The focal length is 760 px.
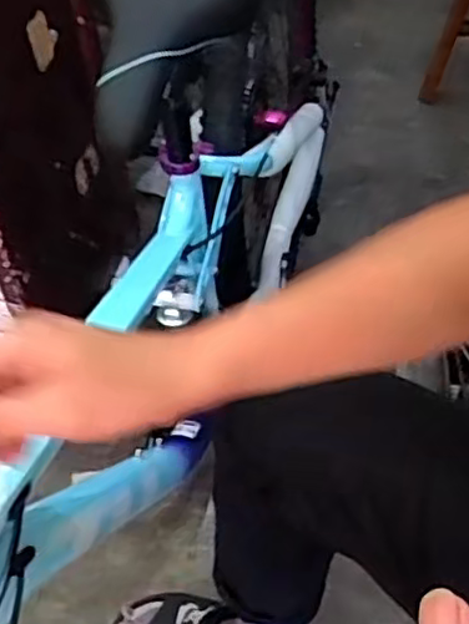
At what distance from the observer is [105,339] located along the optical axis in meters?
0.419

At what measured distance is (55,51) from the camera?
1224 millimetres

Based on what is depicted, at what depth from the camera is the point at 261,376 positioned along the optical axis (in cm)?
44.7

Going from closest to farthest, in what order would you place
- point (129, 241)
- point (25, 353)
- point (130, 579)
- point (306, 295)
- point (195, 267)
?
point (25, 353)
point (306, 295)
point (195, 267)
point (130, 579)
point (129, 241)

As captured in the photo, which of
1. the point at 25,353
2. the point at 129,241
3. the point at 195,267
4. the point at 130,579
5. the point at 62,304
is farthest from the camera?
the point at 129,241

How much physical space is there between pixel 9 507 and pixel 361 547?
0.271m

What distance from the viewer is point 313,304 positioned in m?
0.446

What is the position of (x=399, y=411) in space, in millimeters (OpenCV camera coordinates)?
(137, 83, 620)

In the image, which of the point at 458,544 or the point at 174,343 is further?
the point at 458,544

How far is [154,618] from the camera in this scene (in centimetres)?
94.3

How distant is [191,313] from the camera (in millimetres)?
835

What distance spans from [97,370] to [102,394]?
0.042ft

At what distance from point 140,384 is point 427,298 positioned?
0.177m

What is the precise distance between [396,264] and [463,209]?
55 millimetres

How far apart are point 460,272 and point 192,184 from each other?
0.411m

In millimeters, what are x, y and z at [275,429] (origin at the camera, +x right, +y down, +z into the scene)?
(33, 96, 621)

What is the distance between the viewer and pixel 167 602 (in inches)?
37.68

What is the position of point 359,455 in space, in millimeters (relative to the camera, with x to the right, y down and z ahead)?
(101, 116, 605)

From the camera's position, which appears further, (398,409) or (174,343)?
(398,409)

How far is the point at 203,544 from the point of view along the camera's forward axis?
1.080 meters

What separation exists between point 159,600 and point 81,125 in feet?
2.476

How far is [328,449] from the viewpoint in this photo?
610 mm

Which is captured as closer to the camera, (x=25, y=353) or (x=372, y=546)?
(x=25, y=353)
